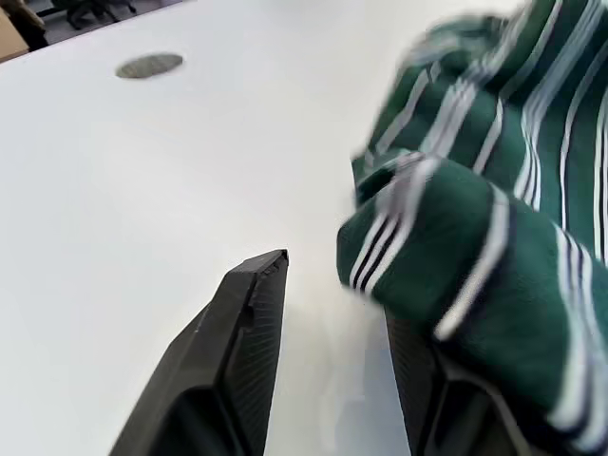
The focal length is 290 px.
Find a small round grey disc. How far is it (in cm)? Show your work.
Position in the image: (144, 66)
Edges: (116, 74), (181, 57)
Apparent size = sqrt((181 - 116)^2 + (74 - 57)^2) = 67 px
Actual size ≈ 6.4 cm
Depth = focal length * actual size / apparent size = 290 * 6.4 / 67 = 27.7 cm
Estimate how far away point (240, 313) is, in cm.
6.2
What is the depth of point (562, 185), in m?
0.137
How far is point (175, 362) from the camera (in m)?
0.056
